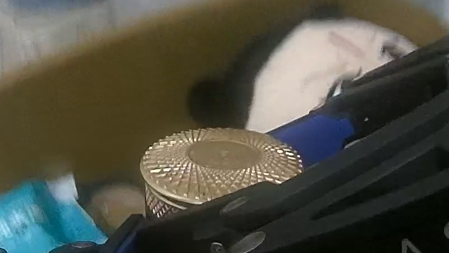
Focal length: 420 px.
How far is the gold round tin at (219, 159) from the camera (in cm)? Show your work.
Actual size ≈ 4.7 cm
Edges: (144, 182), (281, 142)
Size in pixels = √((281 - 144)² + (182 - 142)²) = 143 px
Distance from the camera = focal length · actual size / size in pixels = 420 · 4.7 / 143 = 13.8 cm
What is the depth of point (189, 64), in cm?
24.2
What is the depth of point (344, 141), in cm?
14.4
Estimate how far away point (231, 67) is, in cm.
25.0
